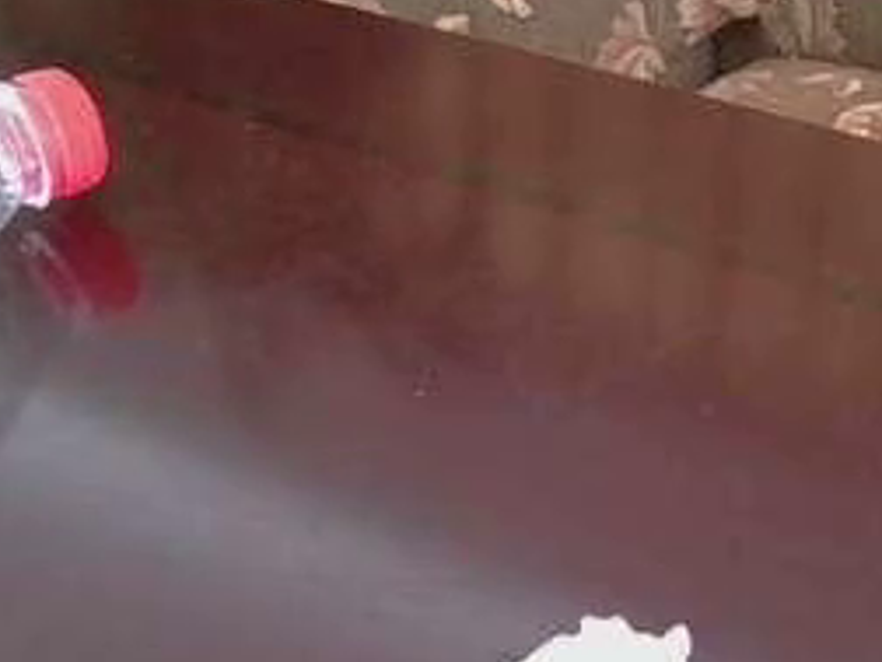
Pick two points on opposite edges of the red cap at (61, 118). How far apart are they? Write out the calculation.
True size: about 3.1 cm
Edges: (44, 72), (87, 186)
Size in the image = sqrt((87 - 44)^2 + (186 - 72)^2) = 122 px
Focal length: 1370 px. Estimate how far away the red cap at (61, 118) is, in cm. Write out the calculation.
Distance from the camera = focal length * true size / size in the image = 1370 * 3.1 / 122 = 34.8 cm
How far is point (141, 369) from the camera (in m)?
0.329
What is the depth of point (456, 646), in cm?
26.5
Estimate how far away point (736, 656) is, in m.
0.261
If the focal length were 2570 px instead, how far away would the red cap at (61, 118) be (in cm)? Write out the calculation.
Distance from the camera = focal length * true size / size in the image = 2570 * 3.1 / 122 = 65.3 cm
